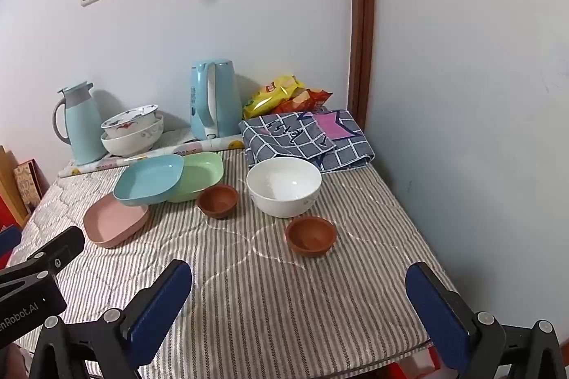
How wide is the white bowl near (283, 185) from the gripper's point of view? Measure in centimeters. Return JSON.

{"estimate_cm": 12}

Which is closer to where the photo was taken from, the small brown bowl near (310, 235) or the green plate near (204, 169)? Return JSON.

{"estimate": "small brown bowl"}

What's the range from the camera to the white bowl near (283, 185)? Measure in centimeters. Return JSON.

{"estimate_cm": 45}

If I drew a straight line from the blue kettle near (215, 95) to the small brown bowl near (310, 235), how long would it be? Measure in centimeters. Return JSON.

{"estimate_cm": 41}

